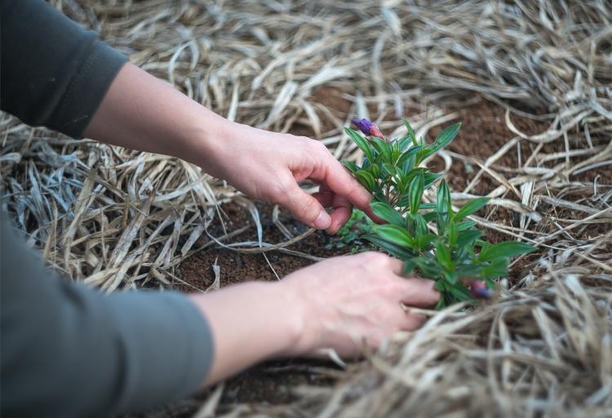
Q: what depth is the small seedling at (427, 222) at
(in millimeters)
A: Roughly 881 millimeters.
